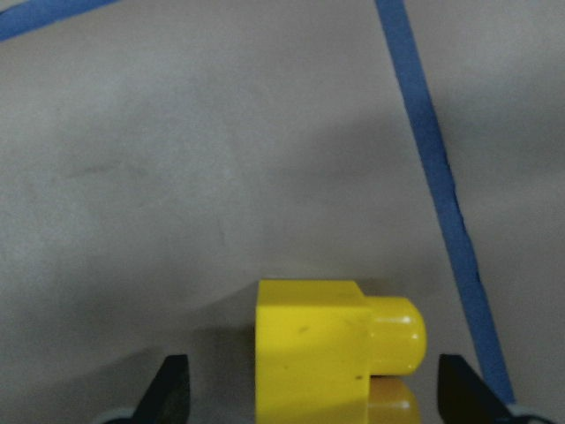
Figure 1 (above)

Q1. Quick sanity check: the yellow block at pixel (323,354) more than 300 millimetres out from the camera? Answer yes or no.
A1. No.

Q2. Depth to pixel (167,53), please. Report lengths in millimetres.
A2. Roughly 152 millimetres.

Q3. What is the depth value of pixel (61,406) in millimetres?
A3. Roughly 168 millimetres.

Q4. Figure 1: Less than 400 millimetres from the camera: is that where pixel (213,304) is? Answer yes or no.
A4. Yes.

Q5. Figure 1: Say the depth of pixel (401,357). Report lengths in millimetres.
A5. Roughly 140 millimetres.

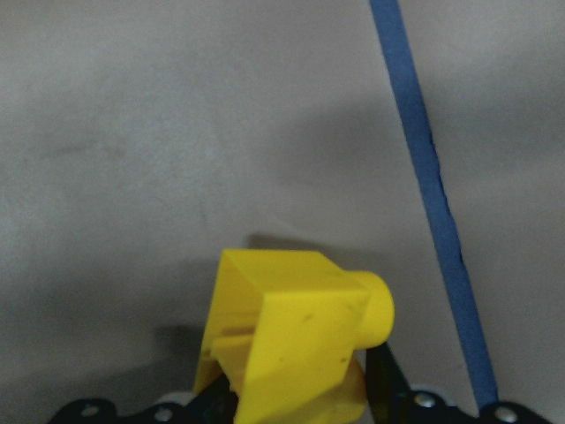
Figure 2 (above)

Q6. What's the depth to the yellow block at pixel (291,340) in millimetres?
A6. Roughly 122 millimetres.

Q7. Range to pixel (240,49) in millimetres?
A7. Roughly 147 millimetres.

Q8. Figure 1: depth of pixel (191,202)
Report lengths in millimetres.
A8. Roughly 159 millimetres.

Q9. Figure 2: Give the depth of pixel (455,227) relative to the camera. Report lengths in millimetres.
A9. Roughly 162 millimetres.

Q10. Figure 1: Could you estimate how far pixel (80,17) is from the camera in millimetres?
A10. Roughly 150 millimetres.

